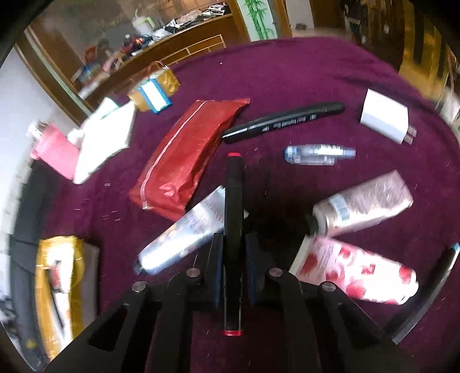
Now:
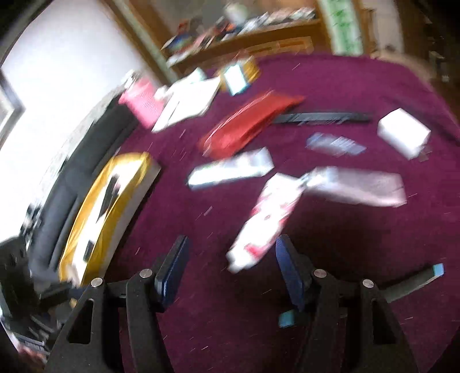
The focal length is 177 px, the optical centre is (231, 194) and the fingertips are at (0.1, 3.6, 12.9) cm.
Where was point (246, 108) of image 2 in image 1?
[179, 132]
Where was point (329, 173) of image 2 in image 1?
[339, 209]
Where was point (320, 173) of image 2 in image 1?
[330, 214]
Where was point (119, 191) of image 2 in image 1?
[66, 295]
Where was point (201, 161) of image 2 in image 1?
[146, 223]
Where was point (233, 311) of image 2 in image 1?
out of view
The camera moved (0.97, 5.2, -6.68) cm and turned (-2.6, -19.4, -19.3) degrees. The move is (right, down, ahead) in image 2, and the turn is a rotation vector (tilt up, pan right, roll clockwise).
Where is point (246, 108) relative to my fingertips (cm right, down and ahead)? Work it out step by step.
Same point in image 1: (179, 132)
Lens distortion: too large to triangulate
Depth ≈ 26.2 cm
Right of the camera ≈ 2.6 cm
Down from the camera ≈ -14.0 cm
From the fingertips = (right, down, depth) − fingertips = (2.6, -14.0, 26.2) − (0.1, 3.6, 12.9) = (2.5, -17.6, 13.3) cm
Between the fingers? no
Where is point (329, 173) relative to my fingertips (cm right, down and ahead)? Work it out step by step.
Same point in image 1: (339, 209)
Lens distortion: significant, but it mostly cancels in the depth
Corrected for the turn = (339, 209) rotated by (2.6, 19.4, 19.3) degrees = (429, 263)
Parallax in x = 429 − 329 = 100 px
Pixels from centre = 429 − 231 = 198 px
Depth = (focal length × move right − pixels from centre × move ahead) / parallax = (177 × 0.97 − 198 × (-6.68)) / 100 = (171.69 − (-1322.64)) / 100 = 1494.33 / 100 = 14.9 cm
Right of the camera ≈ 9.4 cm
Down from the camera ≈ -2.0 cm
From the fingertips = (right, down, depth) − fingertips = (9.4, -2.0, 14.9) − (0.1, 3.6, 12.9) = (9.3, -5.6, 2.0) cm
Between the fingers? no
